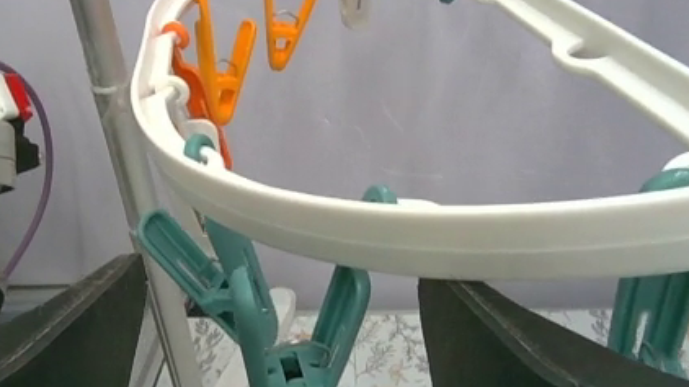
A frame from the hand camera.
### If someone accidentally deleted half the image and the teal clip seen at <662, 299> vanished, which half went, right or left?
right

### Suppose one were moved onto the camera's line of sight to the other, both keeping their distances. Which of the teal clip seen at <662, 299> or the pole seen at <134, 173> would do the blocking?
the teal clip

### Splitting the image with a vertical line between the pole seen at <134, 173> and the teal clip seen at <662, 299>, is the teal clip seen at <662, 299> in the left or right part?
right

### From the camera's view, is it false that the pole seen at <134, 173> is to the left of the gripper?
no

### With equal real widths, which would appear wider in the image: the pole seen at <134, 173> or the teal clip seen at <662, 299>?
the teal clip

